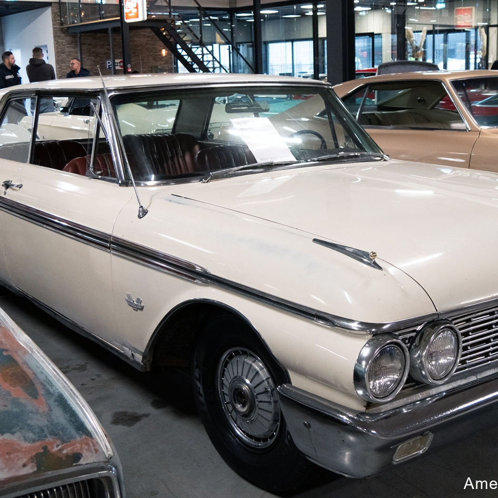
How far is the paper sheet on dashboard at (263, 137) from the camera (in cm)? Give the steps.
Edge pixels: (230, 120), (296, 160)
Physical span ≈ 37.0 cm
Span in pixels = √((296 − 230)² + (160 − 120)²) = 77 px
Focal length ≈ 680 px
Distance = focal length × physical span ÷ span in pixels = 680 × 37.0 ÷ 77 = 326.8 cm
